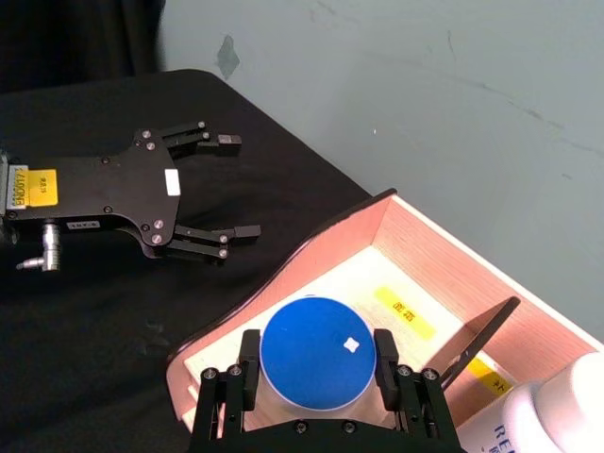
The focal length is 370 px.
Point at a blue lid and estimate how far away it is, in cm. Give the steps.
Pixel: (316, 348)
Edge pixels: (261, 353), (375, 353)
Span in pixels = 375 − 261 = 114 px
Actual span ≈ 4.8 cm
Distance from the camera = focal length × actual span / span in pixels = 370 × 4.8 / 114 = 15.6 cm
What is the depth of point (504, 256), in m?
0.398
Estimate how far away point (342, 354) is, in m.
0.157
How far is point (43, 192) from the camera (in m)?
0.220
